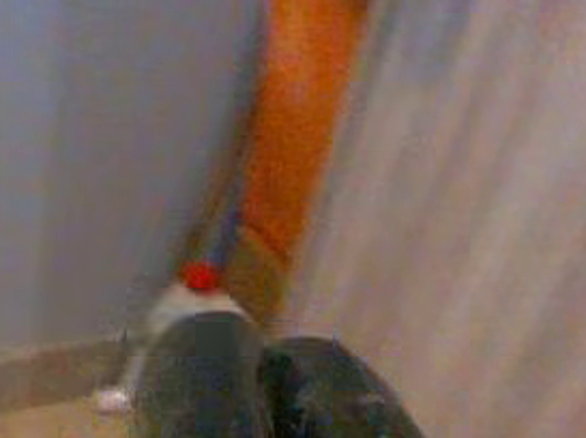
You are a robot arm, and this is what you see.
Of the surface at (x=174, y=41) and the surface at (x=357, y=331), the one nearer the lens is the surface at (x=357, y=331).
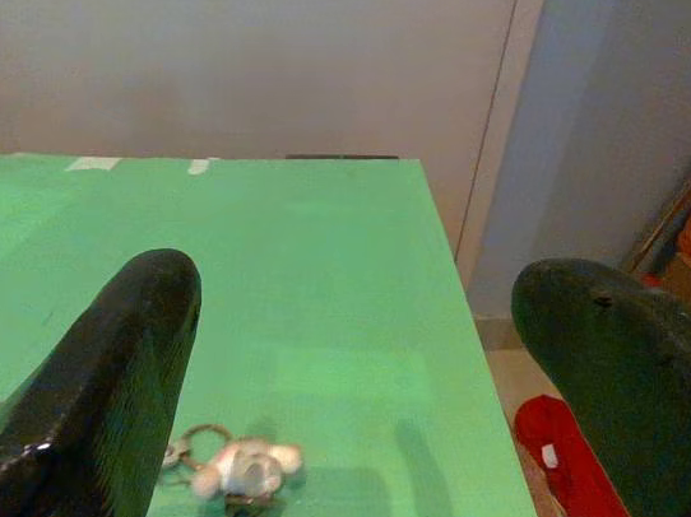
Of the surface at (x=432, y=428) and the surface at (x=650, y=325), the one nearer the lens is the surface at (x=650, y=325).
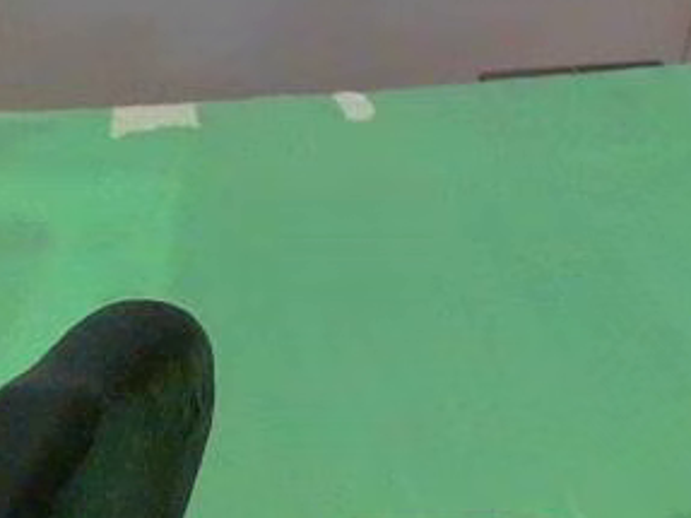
Of the surface at (x=198, y=148) and the surface at (x=297, y=415), the one nearer the lens is the surface at (x=297, y=415).
